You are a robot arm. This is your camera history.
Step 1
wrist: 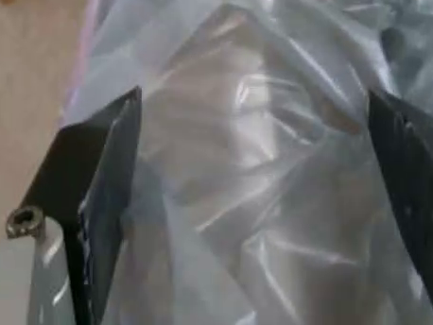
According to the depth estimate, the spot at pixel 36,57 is 18.0 in from the camera.
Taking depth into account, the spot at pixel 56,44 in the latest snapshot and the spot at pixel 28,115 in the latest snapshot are 2.4 in apart.
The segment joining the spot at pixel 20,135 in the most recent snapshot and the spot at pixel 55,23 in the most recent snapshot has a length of 3.8 in.
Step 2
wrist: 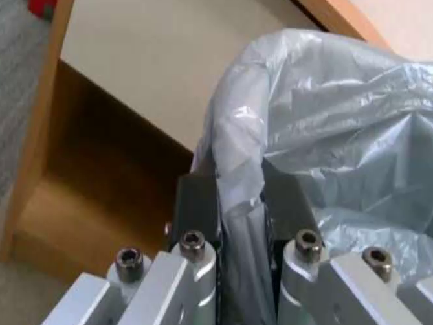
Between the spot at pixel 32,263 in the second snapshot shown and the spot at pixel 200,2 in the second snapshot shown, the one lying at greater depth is the spot at pixel 32,263 in the second snapshot shown.
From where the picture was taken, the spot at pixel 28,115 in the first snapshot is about 17.2 in away.
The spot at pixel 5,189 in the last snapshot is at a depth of 19.0 in.
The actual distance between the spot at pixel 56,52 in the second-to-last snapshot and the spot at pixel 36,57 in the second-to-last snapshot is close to 0.8 in.
